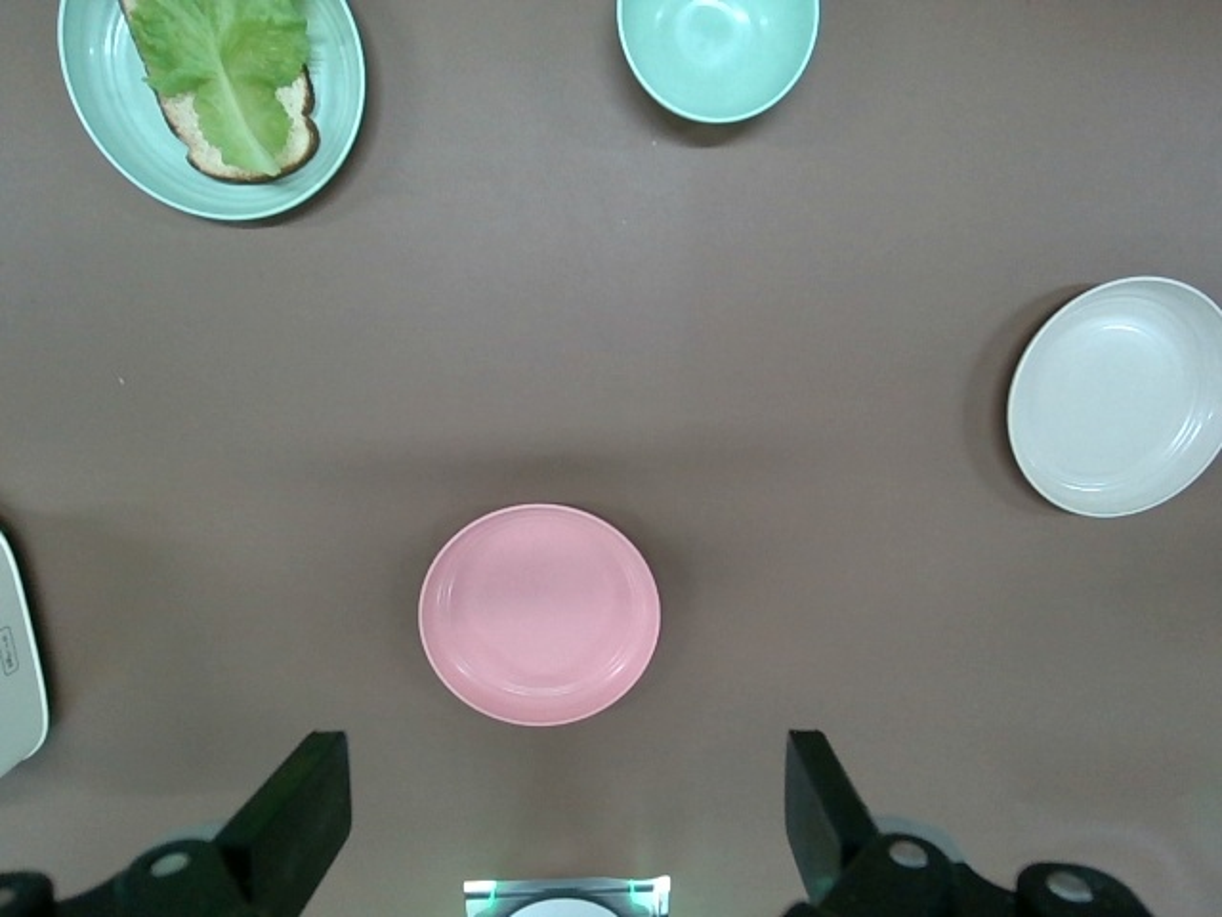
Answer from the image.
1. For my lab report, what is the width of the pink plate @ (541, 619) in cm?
19.7 cm.
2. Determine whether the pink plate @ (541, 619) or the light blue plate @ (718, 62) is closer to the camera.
The light blue plate.
